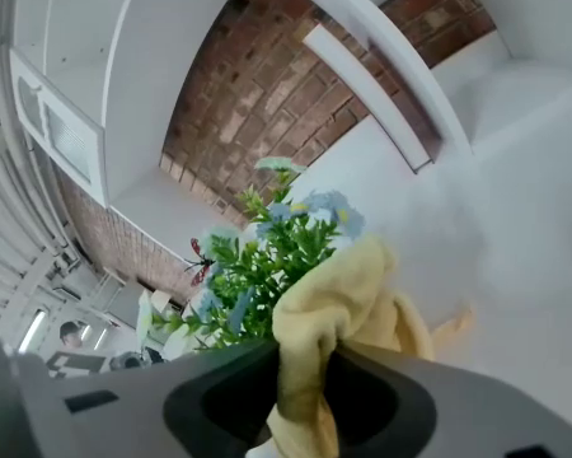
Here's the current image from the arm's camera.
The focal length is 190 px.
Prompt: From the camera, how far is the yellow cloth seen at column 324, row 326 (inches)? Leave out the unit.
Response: 3.5

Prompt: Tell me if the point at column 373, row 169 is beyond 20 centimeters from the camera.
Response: Yep.

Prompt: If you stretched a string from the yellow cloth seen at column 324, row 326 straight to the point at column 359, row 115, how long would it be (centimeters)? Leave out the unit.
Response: 53.5

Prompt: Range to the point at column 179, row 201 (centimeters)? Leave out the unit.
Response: 67.2

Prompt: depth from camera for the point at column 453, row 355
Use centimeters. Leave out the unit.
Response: 9.8

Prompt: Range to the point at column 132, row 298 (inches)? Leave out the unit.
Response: 73.0

